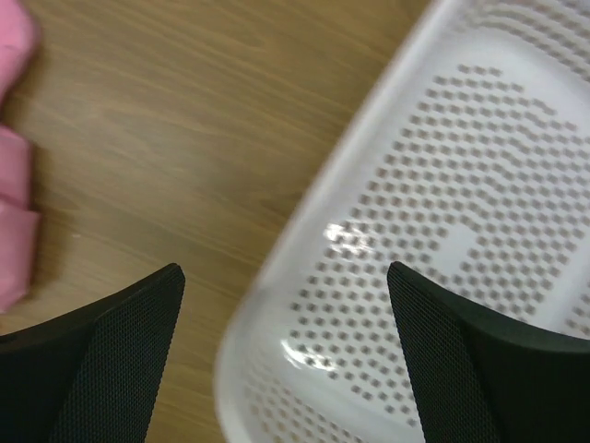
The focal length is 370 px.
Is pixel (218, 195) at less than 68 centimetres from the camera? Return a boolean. true
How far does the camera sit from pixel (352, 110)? 28.0 centimetres
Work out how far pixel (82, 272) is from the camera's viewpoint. 27.0 centimetres
